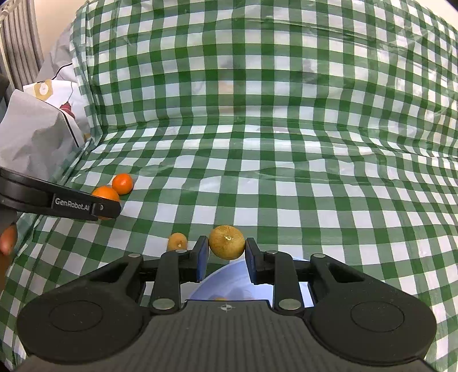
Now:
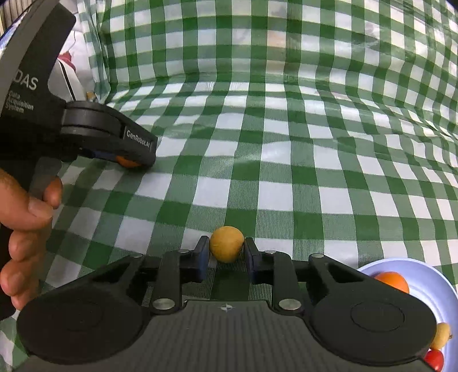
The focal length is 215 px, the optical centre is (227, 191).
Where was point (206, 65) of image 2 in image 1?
[173, 113]
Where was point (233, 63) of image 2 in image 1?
[193, 111]
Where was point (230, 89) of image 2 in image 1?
[191, 132]
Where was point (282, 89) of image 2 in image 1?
[231, 130]
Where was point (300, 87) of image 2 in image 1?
[246, 126]
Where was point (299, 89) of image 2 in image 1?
[244, 129]
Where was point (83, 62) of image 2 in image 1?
[80, 110]
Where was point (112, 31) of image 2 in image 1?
[100, 84]
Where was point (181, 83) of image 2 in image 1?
[155, 128]
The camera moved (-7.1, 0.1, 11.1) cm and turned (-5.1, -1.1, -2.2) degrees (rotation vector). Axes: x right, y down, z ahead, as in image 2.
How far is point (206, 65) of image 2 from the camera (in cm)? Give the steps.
Match in image 1: (173, 113)
Lens distortion: too large to triangulate
Depth by eye ≈ 34.2 cm
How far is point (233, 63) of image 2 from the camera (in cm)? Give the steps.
Match in image 1: (193, 111)
Lens distortion: too large to triangulate
Depth by eye ≈ 33.4 cm
